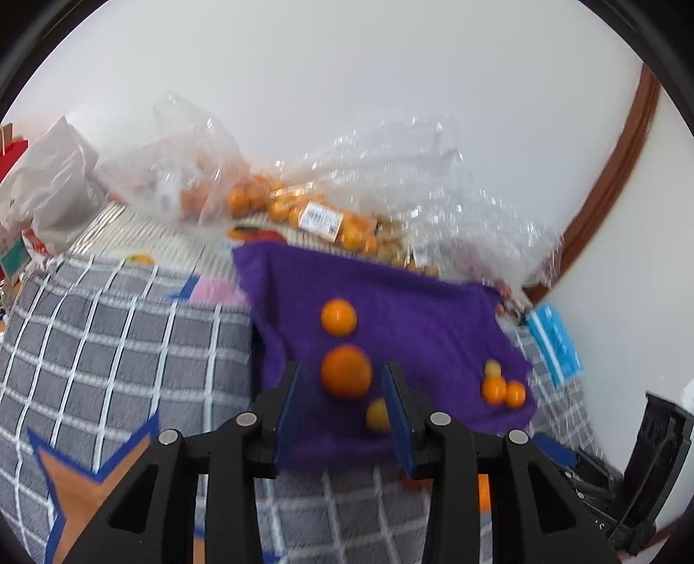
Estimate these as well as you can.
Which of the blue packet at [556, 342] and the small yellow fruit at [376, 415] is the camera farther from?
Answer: the blue packet
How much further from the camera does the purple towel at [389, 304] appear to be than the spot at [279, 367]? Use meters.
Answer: around 0.136 m
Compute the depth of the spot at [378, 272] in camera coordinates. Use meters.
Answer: around 0.316 m
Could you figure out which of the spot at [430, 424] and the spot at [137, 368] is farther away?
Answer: the spot at [137, 368]
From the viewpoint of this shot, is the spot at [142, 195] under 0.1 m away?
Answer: no
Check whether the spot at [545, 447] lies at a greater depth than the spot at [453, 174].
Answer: no
